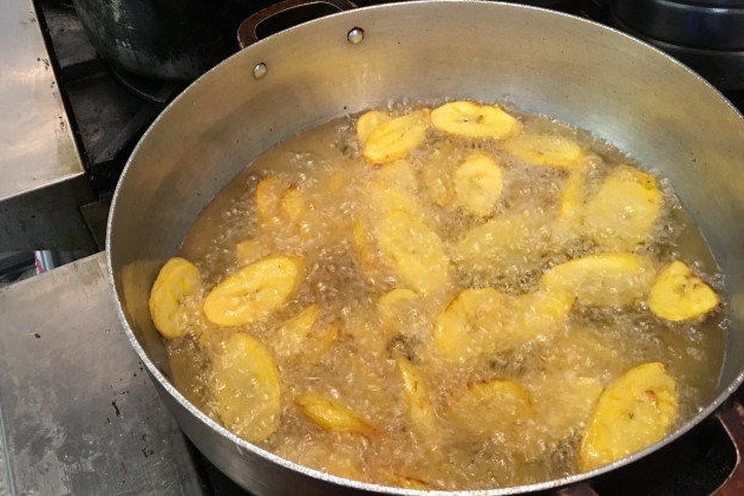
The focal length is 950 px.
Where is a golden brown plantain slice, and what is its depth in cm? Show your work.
Pixel: (602, 279)
Edges: (542, 280), (653, 278)
Size in the image = √((653 - 542)² + (280 - 278)²) = 111 px
True size ≈ 8.0 cm
Depth = focal length · true size / size in the image = 950 · 8.0 / 111 = 68.5 cm
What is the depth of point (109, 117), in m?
0.843
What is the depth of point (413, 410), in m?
0.606
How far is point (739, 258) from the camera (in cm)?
70.2
